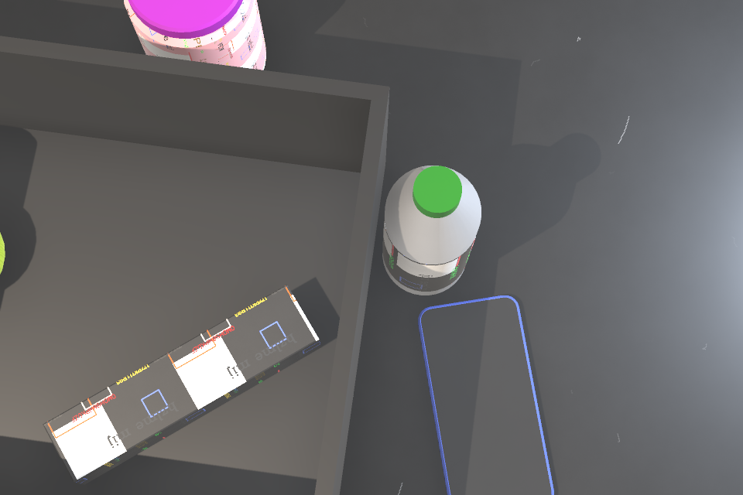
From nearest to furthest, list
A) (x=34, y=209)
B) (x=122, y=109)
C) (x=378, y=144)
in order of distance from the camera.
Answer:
(x=378, y=144), (x=122, y=109), (x=34, y=209)

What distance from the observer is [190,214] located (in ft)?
3.23

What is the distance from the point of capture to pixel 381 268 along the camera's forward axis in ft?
3.21

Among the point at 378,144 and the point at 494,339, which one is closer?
the point at 378,144

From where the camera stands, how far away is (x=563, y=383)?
961 mm

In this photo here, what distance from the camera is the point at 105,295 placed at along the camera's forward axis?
0.97m

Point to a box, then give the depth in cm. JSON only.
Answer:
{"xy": [182, 386], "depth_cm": 91.7}

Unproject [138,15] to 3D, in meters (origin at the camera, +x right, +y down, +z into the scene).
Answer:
(-0.153, -0.153, 0.867)

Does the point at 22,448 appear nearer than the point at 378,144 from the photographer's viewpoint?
No

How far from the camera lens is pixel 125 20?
102.3cm

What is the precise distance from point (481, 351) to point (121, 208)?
28.8cm

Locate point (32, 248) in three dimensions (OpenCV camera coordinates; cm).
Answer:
(-25.2, 0.1, 97.9)

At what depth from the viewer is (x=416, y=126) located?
39.57 inches

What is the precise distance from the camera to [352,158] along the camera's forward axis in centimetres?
96.1

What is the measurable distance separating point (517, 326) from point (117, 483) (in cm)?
30.9

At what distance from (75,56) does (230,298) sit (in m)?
0.23

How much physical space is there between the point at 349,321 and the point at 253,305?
14.9 cm

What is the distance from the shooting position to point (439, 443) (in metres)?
0.94
